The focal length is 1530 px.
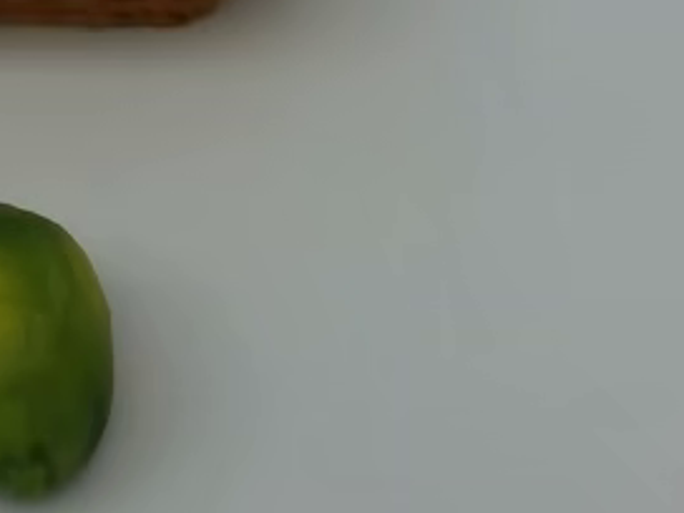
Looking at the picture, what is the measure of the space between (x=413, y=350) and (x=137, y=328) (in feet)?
0.274

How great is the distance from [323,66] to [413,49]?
0.112ft

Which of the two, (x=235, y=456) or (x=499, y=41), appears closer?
(x=235, y=456)

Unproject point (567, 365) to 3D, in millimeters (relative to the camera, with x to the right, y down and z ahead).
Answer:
(67, 32, 463)

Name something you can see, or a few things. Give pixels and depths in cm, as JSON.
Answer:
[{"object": "green lime", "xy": [3, 348], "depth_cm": 38.2}]

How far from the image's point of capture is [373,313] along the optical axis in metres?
0.471

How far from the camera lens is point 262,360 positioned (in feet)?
1.500

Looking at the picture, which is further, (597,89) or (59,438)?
(597,89)

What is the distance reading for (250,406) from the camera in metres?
0.447

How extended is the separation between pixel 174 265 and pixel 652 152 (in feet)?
0.547

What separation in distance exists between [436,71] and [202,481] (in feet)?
0.605

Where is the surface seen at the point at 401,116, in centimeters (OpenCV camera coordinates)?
(2.0, -4.8, 52.6)

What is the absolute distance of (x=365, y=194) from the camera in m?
0.502

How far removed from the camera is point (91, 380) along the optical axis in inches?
15.65

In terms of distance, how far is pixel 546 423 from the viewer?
45.0cm

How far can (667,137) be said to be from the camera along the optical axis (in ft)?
1.727

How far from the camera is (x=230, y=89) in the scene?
1.740ft

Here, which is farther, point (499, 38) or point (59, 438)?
point (499, 38)
